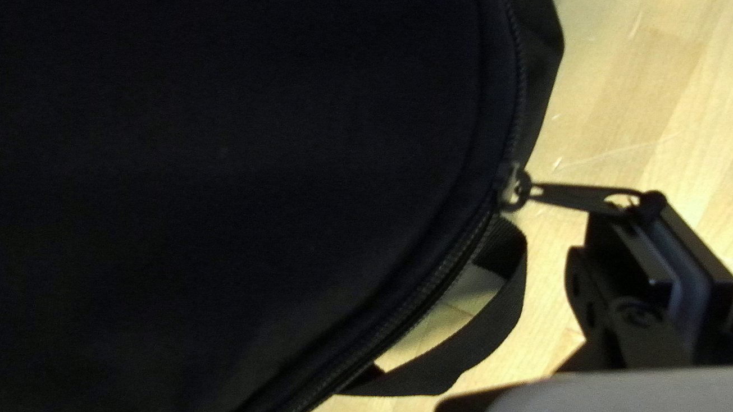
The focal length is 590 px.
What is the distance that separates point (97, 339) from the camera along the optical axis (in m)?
0.195

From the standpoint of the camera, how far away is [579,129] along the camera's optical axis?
0.779 ft

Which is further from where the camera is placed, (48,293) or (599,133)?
(599,133)

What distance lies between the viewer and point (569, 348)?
261 mm

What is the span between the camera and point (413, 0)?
18.5cm

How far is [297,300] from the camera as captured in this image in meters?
0.181

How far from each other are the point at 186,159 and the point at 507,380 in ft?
0.581

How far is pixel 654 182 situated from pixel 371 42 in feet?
0.436

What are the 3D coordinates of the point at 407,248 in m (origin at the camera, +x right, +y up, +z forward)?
(0.012, -0.013, 0.176)

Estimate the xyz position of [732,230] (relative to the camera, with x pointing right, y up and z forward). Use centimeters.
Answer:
(14.8, -1.0, 23.4)

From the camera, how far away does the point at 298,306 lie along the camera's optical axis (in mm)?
182

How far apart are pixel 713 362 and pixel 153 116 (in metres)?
0.162

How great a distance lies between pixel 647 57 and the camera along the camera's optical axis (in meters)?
0.225

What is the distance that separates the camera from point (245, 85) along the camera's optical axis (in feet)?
0.603

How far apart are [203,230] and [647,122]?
0.173 metres

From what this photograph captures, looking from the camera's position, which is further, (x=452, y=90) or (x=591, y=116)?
(x=591, y=116)

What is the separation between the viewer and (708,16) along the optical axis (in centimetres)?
21.6

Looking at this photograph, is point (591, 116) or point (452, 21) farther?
point (591, 116)

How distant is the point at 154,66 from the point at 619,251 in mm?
143

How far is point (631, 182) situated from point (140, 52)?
0.190m

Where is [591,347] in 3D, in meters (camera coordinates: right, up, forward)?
(0.043, -0.027, 0.112)

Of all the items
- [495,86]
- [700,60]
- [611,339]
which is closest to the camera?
[611,339]

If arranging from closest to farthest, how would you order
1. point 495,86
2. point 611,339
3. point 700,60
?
point 611,339
point 495,86
point 700,60
